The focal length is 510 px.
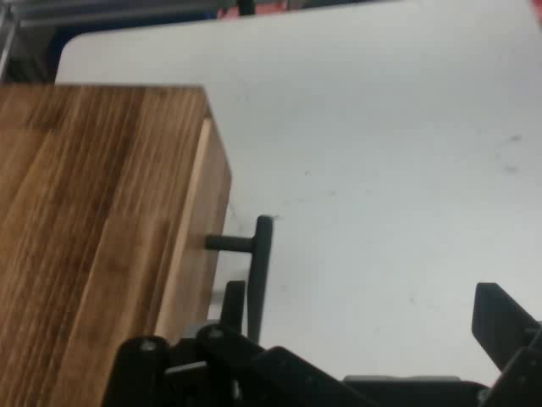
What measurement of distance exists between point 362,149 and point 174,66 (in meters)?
0.26

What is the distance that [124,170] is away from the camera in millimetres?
389

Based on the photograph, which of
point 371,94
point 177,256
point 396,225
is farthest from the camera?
point 371,94

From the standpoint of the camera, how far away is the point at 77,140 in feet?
1.33

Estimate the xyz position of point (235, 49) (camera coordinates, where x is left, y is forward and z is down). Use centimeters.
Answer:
(4.5, 63.8, -19.0)

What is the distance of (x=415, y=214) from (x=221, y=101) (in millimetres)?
256

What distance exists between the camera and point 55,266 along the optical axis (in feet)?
1.16

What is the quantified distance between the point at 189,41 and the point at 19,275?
0.40m

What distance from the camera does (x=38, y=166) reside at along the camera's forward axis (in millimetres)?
397

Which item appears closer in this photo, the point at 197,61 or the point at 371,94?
the point at 371,94

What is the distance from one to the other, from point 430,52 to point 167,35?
32.8 cm

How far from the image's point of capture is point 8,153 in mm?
405

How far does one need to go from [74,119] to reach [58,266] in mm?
129

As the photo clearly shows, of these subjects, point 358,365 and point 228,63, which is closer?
point 358,365

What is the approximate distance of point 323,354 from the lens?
0.44 metres

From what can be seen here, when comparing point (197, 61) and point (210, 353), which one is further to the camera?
point (197, 61)

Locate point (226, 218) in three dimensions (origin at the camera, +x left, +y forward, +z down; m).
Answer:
(0.046, 0.518, 0.016)

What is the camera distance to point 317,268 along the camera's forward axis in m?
0.48

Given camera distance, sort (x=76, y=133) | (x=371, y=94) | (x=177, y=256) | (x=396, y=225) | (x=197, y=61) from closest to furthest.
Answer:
1. (x=177, y=256)
2. (x=76, y=133)
3. (x=396, y=225)
4. (x=371, y=94)
5. (x=197, y=61)

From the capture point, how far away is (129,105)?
0.42m

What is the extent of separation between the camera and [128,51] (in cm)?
65.6

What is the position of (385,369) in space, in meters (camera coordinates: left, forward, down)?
(-0.095, 0.431, 0.139)

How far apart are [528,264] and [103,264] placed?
36.5 centimetres
